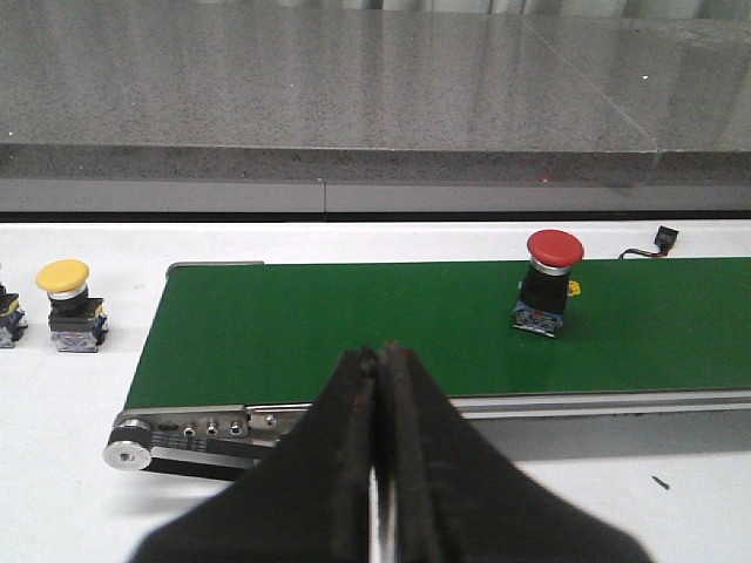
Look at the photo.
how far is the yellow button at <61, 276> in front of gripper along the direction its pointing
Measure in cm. about 33.1 centimetres
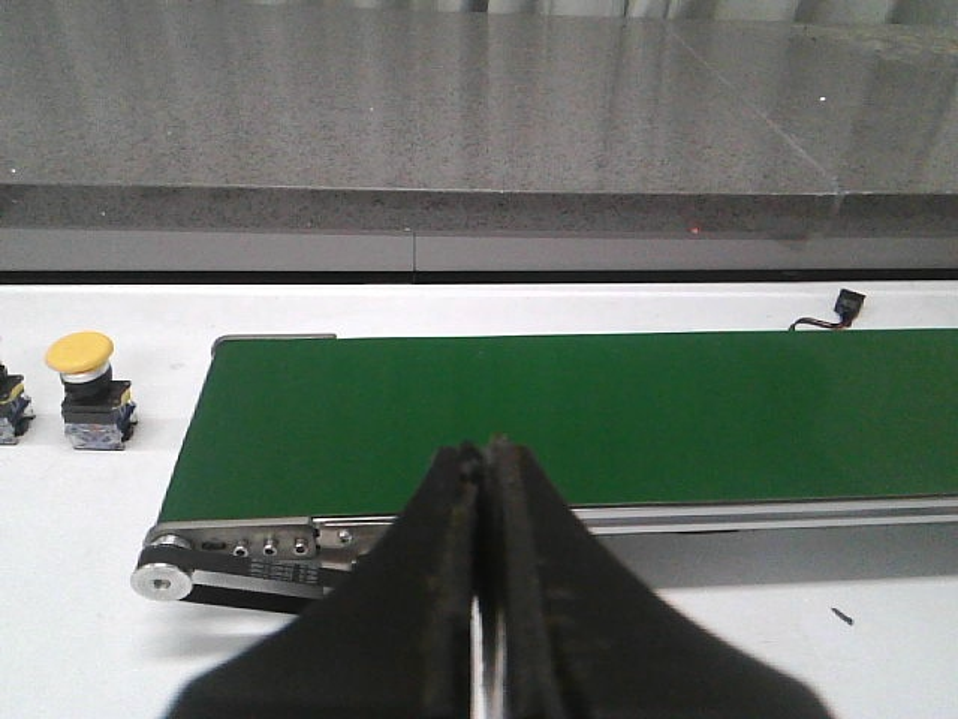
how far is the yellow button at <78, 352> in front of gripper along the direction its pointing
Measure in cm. about 33.3 centimetres
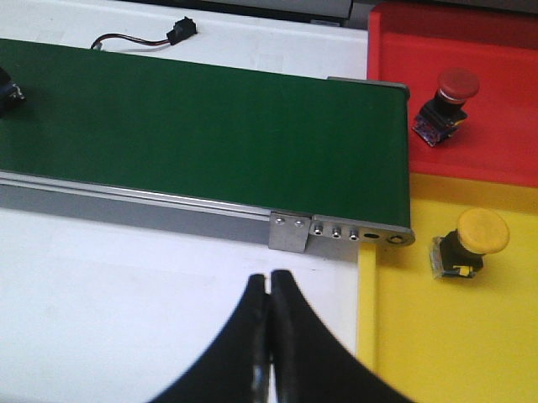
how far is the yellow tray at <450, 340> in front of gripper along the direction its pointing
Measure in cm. about 17.3 centimetres
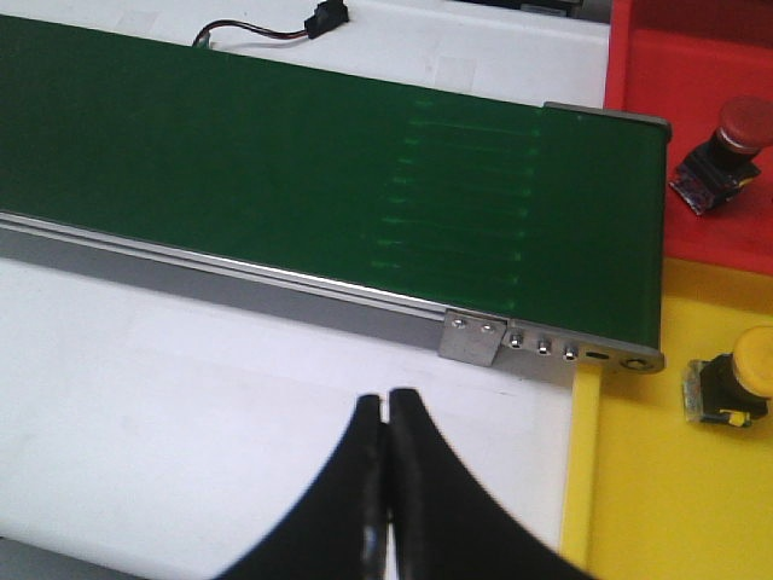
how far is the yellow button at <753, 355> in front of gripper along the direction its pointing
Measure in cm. about 15.7 centimetres
